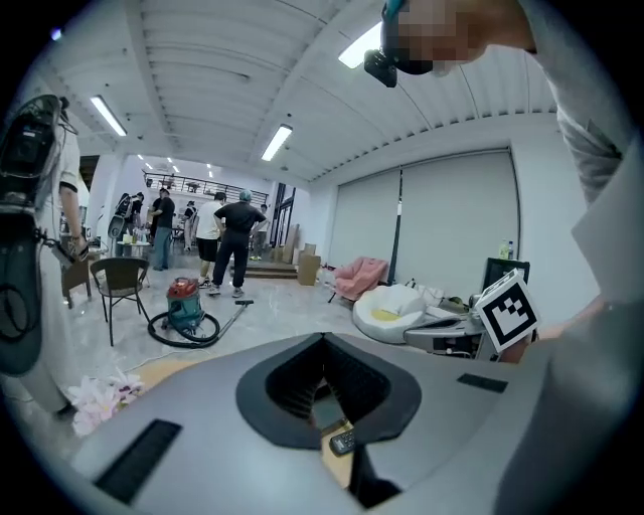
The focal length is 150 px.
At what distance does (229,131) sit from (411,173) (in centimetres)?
340.0

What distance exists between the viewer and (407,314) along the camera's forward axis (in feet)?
5.453

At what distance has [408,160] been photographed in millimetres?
2107

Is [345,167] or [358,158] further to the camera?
[345,167]

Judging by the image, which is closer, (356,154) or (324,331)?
(324,331)

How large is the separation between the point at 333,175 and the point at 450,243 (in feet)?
9.663

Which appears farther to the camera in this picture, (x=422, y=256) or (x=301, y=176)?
(x=301, y=176)

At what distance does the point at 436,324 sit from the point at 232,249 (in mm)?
2350

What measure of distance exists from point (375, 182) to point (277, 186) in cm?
460.1

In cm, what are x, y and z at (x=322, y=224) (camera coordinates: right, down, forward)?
(6.4, -90.3, 386.3)

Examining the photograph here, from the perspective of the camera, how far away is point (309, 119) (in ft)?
6.159

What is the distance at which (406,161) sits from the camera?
214.8cm

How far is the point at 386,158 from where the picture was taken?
87.74 inches

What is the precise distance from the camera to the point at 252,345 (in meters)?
1.164

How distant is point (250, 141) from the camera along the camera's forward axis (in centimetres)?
247.0

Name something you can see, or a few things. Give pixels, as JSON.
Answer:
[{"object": "remote", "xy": [342, 441]}]

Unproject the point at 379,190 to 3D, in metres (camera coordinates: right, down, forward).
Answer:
(1.165, -1.350, 2.703)

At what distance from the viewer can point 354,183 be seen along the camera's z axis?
3.285m
